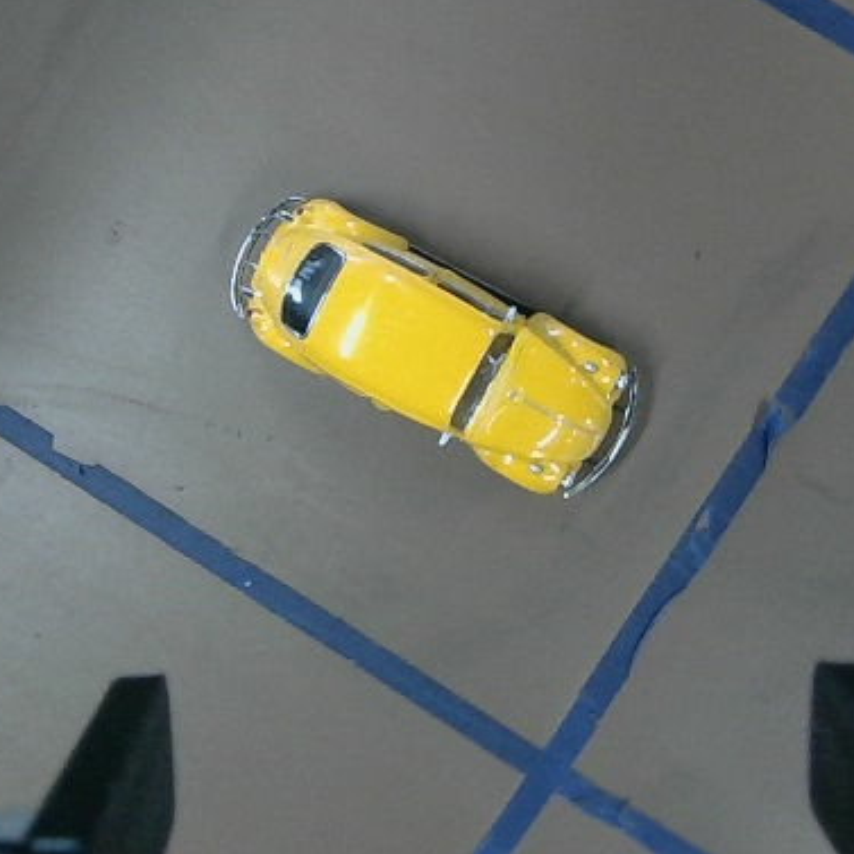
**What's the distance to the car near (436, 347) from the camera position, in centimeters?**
It's roughly 28.9 cm from the lens.

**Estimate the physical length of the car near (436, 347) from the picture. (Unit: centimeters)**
Roughly 13.3 cm.

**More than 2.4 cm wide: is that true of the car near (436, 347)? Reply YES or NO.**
YES

